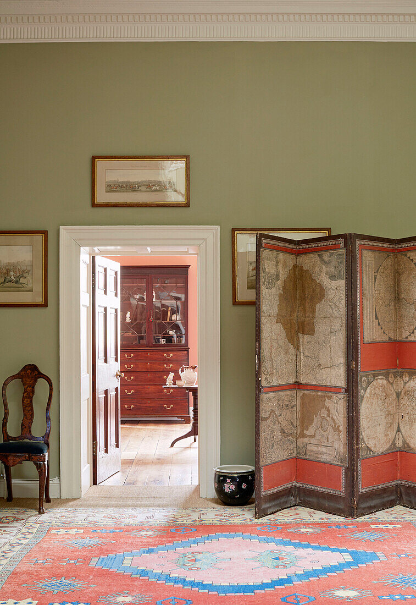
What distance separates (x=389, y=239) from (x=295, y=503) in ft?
7.70

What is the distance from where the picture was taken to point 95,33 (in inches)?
201

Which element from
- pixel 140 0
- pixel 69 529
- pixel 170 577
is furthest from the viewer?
pixel 140 0

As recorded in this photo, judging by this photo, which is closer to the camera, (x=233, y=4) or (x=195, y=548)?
(x=195, y=548)

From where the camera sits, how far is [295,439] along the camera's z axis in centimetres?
469

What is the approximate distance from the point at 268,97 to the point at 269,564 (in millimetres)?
3937

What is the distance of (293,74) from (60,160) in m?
2.31

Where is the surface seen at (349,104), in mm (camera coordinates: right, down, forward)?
(1321, -1847, 5172)

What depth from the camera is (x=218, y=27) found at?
511 centimetres

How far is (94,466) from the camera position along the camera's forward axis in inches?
214

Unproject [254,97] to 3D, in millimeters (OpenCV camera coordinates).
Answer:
(430, -1907, 5152)

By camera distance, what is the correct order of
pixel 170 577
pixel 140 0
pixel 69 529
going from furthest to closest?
pixel 140 0, pixel 69 529, pixel 170 577

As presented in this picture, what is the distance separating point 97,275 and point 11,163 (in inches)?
51.7

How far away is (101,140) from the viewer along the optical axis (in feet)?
16.8

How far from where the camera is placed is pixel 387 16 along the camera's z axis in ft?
16.9

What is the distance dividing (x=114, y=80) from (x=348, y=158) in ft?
7.55

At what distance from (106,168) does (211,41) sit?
1530 millimetres

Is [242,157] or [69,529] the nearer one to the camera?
[69,529]

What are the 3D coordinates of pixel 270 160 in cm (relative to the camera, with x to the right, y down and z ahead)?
(58, -132, 514)

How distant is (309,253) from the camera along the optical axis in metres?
4.64

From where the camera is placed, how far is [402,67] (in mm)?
5203

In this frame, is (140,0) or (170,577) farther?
(140,0)

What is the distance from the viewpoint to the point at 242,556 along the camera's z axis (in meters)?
3.61
